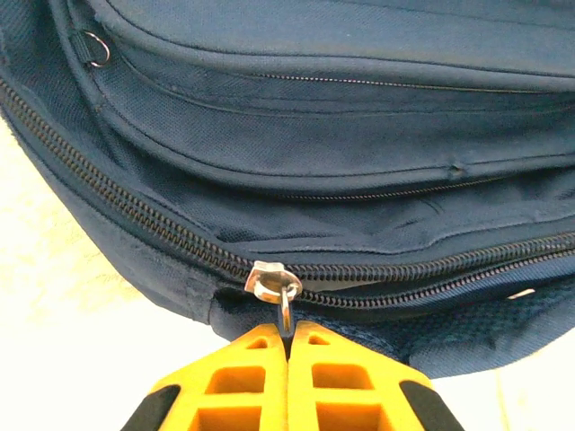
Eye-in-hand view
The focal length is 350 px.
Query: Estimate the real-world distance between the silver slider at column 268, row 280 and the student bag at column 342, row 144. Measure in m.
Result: 0.063 meters
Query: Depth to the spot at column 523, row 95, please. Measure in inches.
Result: 5.3 inches
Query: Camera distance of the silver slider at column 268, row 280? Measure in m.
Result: 0.093 meters
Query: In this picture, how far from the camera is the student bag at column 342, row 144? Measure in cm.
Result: 13.1 centimeters
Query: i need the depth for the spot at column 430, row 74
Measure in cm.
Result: 12.1 centimeters
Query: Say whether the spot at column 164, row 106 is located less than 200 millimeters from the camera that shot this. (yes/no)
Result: yes
